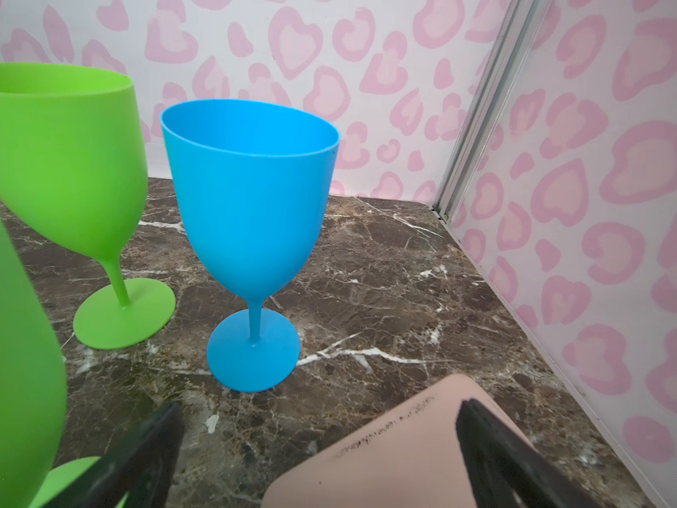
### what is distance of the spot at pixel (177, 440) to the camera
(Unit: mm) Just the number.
89

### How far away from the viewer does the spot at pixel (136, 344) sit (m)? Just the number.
0.21

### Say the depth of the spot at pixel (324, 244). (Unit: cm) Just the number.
36

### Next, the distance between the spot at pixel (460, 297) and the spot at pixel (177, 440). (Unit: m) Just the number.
0.31

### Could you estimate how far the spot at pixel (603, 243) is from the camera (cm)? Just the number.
32

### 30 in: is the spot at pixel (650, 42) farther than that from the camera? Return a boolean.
false

